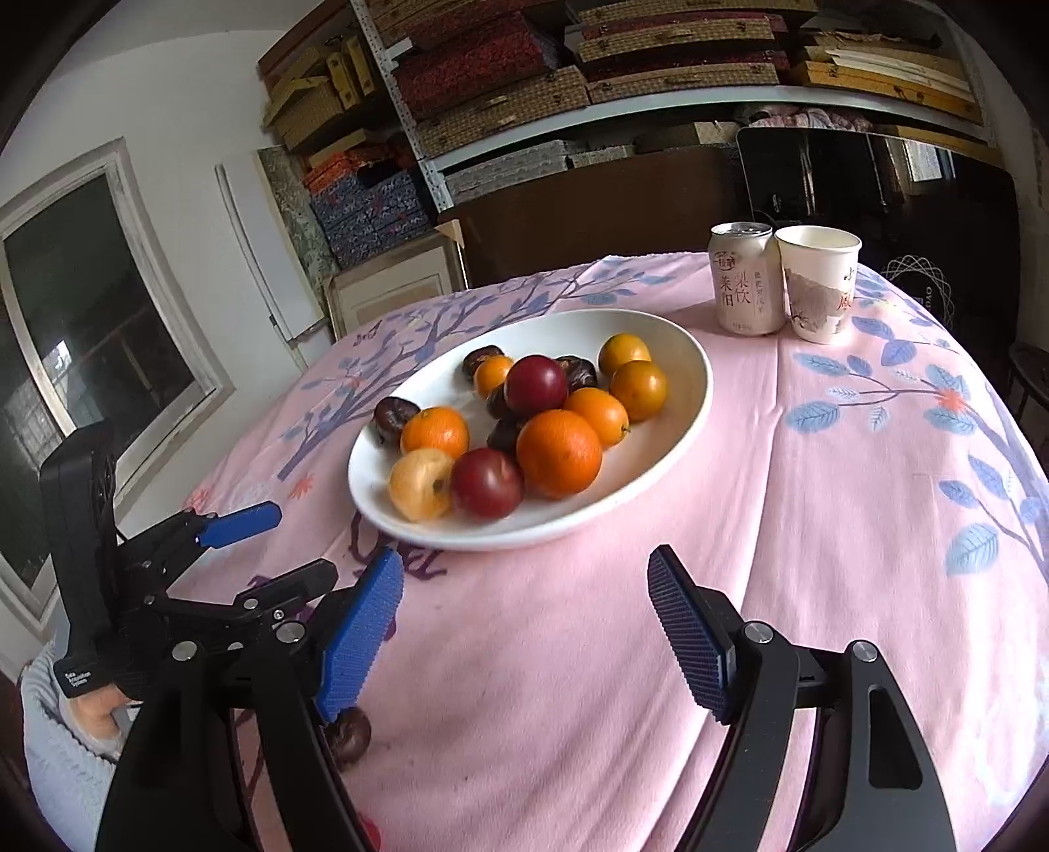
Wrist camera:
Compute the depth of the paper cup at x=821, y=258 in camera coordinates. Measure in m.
Maybe 0.205 metres.
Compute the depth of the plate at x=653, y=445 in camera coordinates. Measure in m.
Maybe 0.226 metres.
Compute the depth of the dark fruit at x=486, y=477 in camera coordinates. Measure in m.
Maybe 0.200 metres.
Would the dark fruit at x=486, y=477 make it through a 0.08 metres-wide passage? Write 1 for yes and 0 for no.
1
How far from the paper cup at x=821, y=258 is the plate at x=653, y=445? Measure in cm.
They're about 18.9 centimetres apart.
